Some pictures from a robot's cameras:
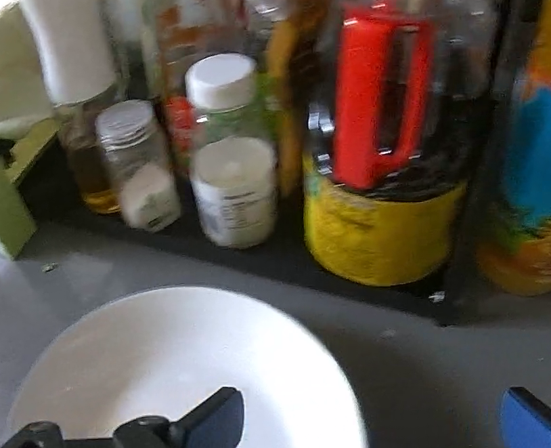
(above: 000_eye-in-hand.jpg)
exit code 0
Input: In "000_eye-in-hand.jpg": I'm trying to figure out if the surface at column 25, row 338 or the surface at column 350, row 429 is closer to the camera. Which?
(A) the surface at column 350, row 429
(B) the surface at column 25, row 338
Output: (A)
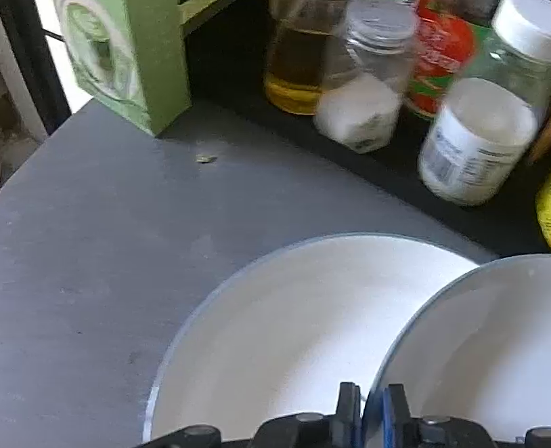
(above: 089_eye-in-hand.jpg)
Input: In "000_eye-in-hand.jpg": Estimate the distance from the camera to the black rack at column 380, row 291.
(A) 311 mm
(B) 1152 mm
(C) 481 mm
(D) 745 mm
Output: (A)
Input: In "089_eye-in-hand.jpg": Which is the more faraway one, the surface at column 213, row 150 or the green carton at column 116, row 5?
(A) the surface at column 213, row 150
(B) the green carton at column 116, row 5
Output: (A)
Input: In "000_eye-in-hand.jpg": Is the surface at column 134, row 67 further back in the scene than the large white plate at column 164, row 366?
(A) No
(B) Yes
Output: (B)
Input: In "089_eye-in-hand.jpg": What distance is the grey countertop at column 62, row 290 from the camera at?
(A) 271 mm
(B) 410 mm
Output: (A)
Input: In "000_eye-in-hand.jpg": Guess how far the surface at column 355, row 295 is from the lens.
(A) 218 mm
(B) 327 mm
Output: (B)
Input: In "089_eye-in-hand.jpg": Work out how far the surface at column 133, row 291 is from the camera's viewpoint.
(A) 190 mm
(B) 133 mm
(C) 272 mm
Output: (C)
